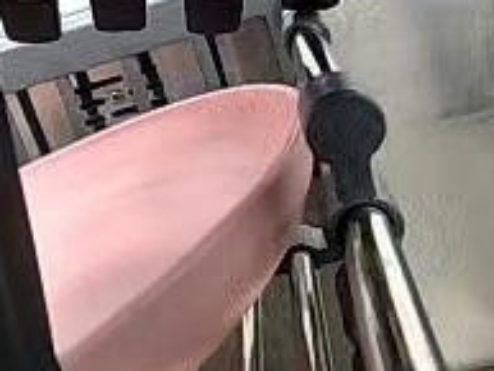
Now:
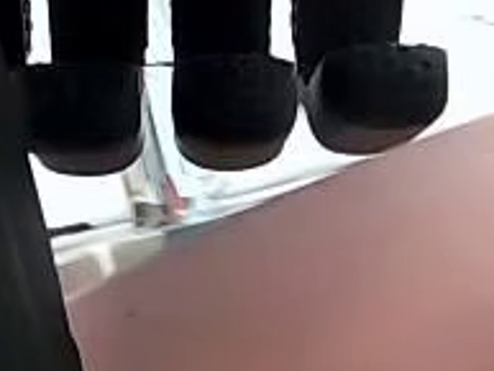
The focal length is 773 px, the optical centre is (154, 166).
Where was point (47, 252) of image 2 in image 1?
on the gripper
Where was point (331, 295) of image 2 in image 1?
out of view
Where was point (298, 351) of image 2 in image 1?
out of view
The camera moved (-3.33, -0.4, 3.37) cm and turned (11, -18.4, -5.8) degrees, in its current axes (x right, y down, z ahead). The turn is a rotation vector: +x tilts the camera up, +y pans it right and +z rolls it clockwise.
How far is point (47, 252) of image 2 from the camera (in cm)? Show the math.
Match in image 1: it moves with the camera, so can't triangulate
Depth: about 7.3 cm
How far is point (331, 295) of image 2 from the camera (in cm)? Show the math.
Match in image 1: out of view, so can't triangulate
Depth: about 12.7 cm
